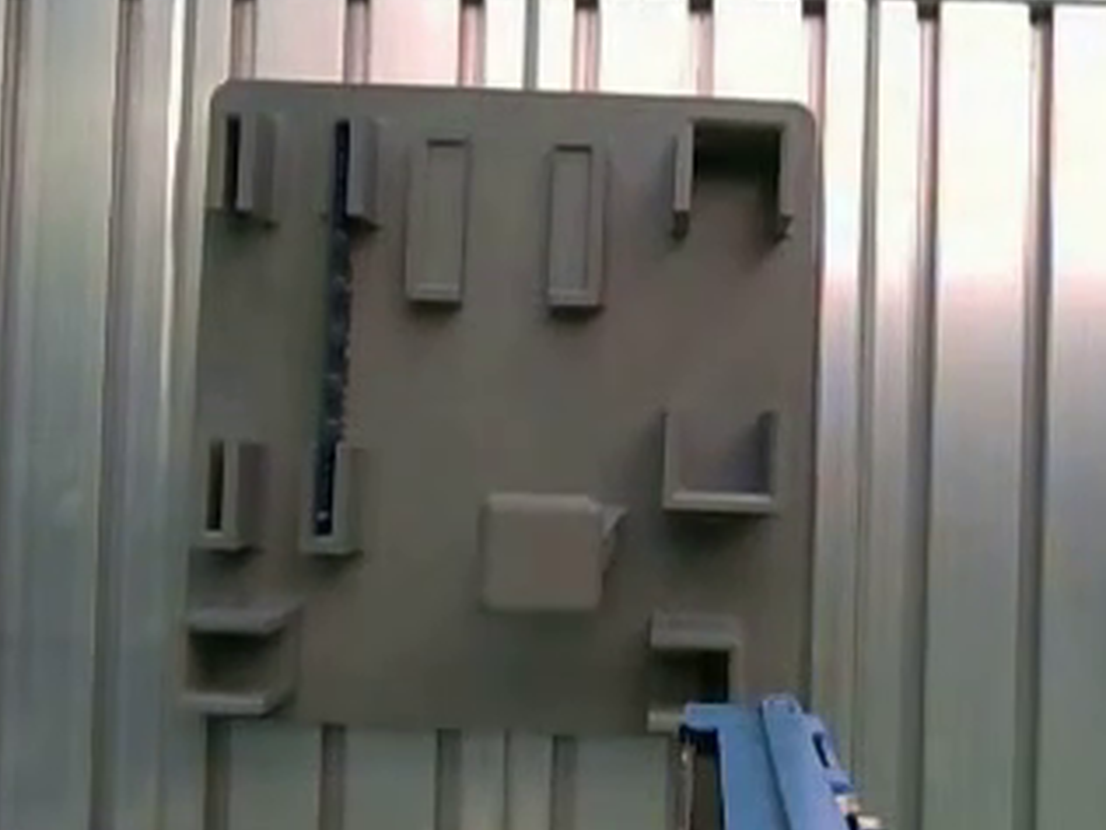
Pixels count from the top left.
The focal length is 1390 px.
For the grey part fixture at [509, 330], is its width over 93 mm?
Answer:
Yes
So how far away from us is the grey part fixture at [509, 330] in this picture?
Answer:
Around 46.4 cm
